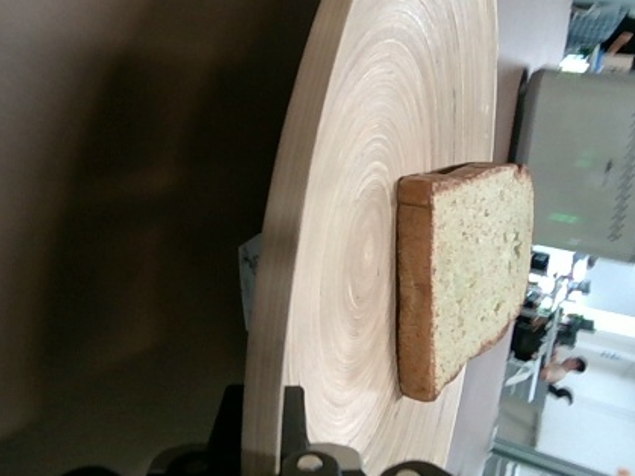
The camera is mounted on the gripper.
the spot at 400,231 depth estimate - 0.276 m.
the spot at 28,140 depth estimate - 0.116 m.
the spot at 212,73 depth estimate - 0.166 m.
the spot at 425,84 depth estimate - 0.259 m.
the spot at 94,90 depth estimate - 0.129 m.
